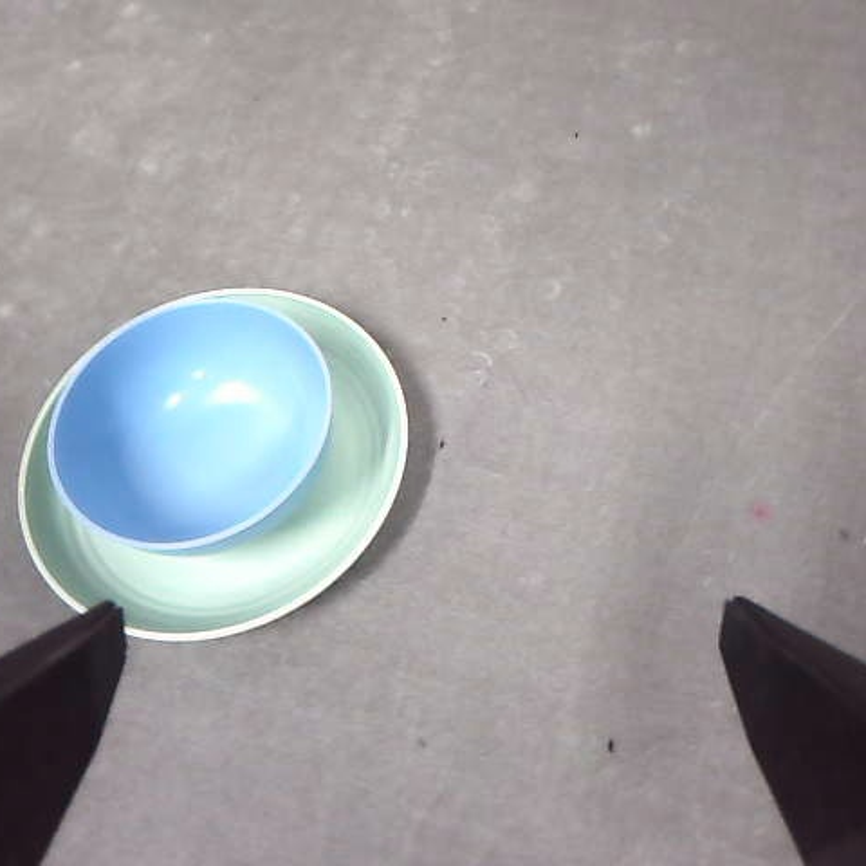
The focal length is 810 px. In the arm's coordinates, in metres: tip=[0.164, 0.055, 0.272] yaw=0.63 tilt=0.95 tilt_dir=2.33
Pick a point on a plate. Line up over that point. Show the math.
Plate: pixel (356, 488)
Spot straight below the gripper: (525, 833)
Error right in the image ≈ -0.077 m
Error up in the image ≈ 0.160 m
Image right, in the arm's axes = (cos(yaw), sin(yaw)) = (cos(0.63), sin(0.63)) = (0.808, 0.589)
Image up, in the arm's axes = (-sin(yaw), cos(yaw)) = (-0.589, 0.808)
Move = error right * image right + error up * image up = -0.077 * (0.808, 0.589) + 0.160 * (-0.589, 0.808) = (-0.156, 0.084) m
Target = tip + move = (0.164, 0.055) + (-0.156, 0.084) = (0.008, 0.139) m
Length of the move = sqrt((-0.156)^2 + 0.084^2) = 0.177 m
Lined up to begin with (within 0.02 m)? 0.177 >= 0.02, so no
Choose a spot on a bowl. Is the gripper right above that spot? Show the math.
Bowl: pixel (193, 421)
Spot straight below the gripper: (525, 833)
Error right in the image ≈ -0.169 m
Error up in the image ≈ 0.204 m
Image right, in the arm's axes = (cos(yaw), sin(yaw)) = (cos(0.63), sin(0.63)) = (0.808, 0.589)
Image up, in the arm's axes = (-sin(yaw), cos(yaw)) = (-0.589, 0.808)
Move = error right * image right + error up * image up = -0.169 * (0.808, 0.589) + 0.204 * (-0.589, 0.808) = (-0.257, 0.065) m
Target = tip + move = (0.164, 0.055) + (-0.257, 0.065) = (-0.093, 0.120) m
Length of the move = sqrt((-0.257)^2 + 0.065^2) = 0.265 m
Lined up (within 0.02 m)? 0.265 >= 0.02, so no
